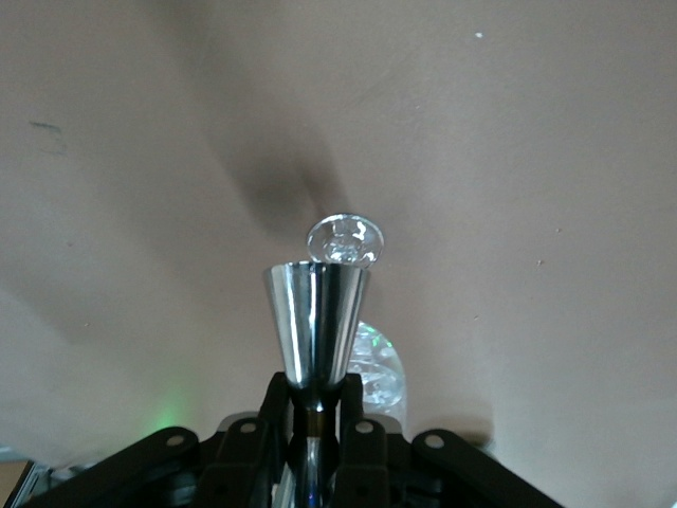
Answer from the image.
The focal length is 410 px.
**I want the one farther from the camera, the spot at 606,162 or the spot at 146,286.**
The spot at 146,286 is the more distant one.

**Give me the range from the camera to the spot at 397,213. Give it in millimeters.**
I'd estimate 350 millimeters.

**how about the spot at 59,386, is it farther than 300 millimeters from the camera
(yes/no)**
Yes

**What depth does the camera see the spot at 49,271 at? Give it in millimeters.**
Maybe 398 millimeters.

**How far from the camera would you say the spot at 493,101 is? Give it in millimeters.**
Its depth is about 282 millimeters.

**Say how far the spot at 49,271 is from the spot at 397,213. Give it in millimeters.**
approx 341 millimeters

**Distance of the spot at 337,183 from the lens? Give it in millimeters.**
Estimated at 330 millimeters.

